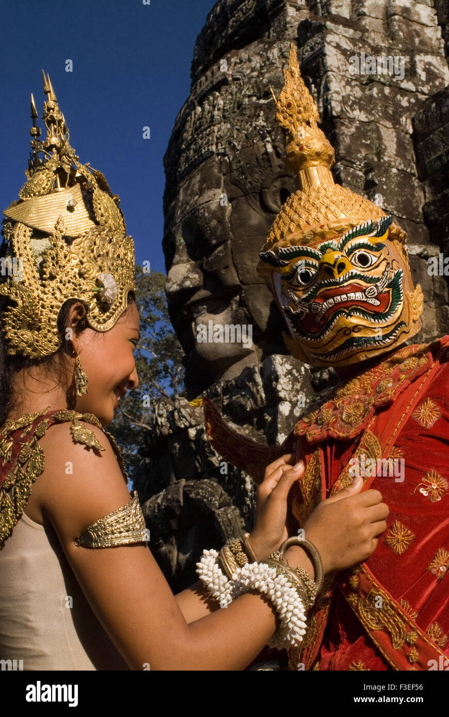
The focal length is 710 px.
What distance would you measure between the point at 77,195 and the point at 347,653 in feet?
6.15

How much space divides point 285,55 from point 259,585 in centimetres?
566

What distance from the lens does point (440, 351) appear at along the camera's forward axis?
2.79 m

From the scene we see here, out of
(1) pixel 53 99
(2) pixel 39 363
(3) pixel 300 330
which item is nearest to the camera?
(2) pixel 39 363

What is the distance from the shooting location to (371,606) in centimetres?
255

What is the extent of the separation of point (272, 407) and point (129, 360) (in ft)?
10.5

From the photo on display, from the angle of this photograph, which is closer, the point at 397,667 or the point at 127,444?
the point at 397,667

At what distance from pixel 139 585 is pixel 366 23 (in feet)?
19.2

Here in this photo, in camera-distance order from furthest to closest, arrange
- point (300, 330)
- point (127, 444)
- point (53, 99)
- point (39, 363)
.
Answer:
point (127, 444) → point (300, 330) → point (53, 99) → point (39, 363)

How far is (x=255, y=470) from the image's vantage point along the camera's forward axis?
3.54m

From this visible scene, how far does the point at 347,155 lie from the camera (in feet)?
18.3

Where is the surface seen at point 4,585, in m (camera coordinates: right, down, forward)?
(-0.60, 0.62, 1.95)

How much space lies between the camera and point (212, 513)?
18.0 ft

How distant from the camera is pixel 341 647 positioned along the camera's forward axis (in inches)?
103

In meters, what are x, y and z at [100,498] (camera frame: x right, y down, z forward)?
(-0.33, 0.37, 1.88)

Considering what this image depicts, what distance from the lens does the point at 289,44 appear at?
6.52 m

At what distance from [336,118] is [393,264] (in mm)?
3033

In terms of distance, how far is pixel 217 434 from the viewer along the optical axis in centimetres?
364

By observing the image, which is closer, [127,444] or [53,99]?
[53,99]

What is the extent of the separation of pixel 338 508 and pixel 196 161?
4963mm

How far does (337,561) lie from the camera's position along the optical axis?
2248mm

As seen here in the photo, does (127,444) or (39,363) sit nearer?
(39,363)

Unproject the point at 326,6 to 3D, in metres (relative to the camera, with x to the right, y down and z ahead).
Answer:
(0.92, -3.15, 6.39)
